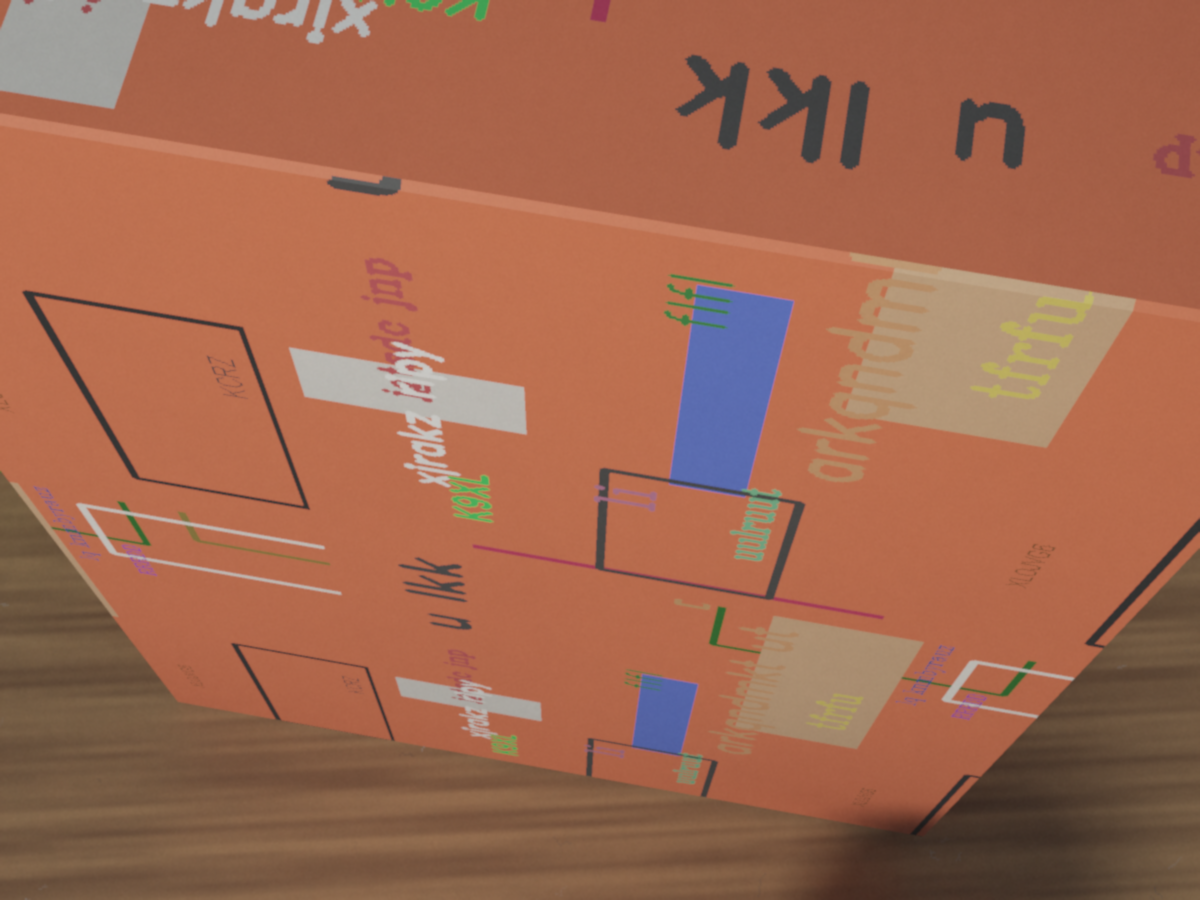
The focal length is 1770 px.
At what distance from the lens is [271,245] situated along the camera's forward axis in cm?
17.5

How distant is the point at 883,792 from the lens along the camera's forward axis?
13.04 inches

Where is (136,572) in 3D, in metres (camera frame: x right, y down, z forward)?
(-0.075, 0.020, 0.287)

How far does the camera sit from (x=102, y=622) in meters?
0.374

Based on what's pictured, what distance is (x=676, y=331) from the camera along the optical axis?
176 mm

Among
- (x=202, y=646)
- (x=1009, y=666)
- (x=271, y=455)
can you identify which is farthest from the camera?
(x=202, y=646)

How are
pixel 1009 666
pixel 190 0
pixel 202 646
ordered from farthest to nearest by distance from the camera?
pixel 202 646 > pixel 1009 666 > pixel 190 0

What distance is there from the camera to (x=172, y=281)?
0.611 feet

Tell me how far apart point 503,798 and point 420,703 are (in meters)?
0.040

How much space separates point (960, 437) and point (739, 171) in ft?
0.142

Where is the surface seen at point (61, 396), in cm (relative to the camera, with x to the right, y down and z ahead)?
(-6.8, -0.7, 22.2)

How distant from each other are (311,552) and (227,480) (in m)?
0.026

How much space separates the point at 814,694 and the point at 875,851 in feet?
0.296

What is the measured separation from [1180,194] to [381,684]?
7.84 inches

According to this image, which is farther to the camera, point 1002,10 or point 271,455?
point 271,455

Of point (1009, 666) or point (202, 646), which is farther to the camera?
point (202, 646)

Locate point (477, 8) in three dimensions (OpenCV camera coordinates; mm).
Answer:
(-12, -42, 168)

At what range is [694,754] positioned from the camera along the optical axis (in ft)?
1.084

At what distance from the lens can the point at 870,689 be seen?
27.4 centimetres

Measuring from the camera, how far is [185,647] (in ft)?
1.066

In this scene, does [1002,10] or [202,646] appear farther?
[202,646]

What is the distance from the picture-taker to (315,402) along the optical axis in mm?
209

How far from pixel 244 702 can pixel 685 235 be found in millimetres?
224
